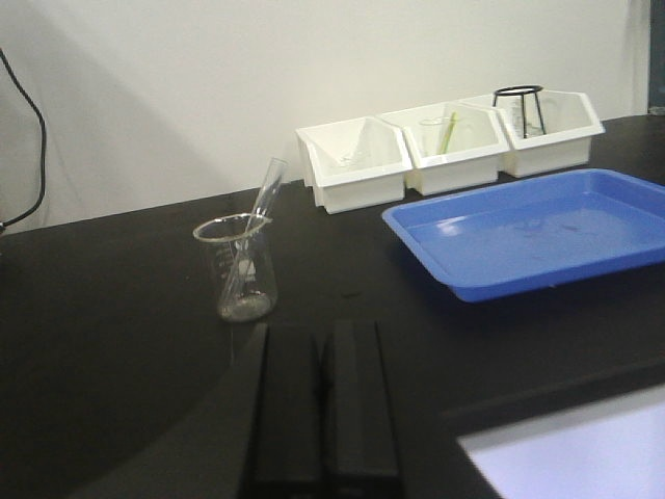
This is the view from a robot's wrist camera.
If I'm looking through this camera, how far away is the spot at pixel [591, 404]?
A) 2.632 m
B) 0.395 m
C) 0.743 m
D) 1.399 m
B)
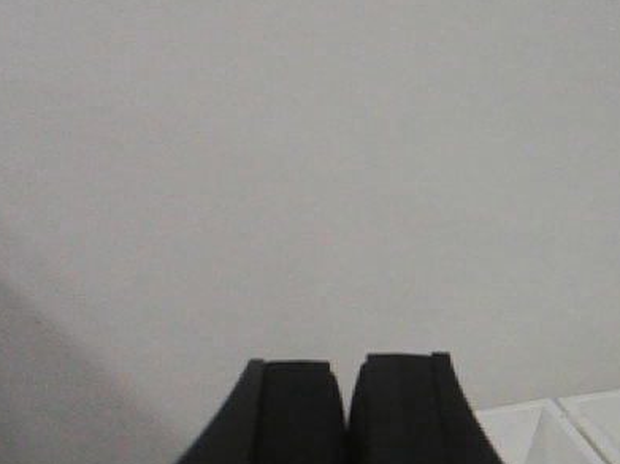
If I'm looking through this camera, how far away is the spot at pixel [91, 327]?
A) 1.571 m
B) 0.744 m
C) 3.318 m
B)
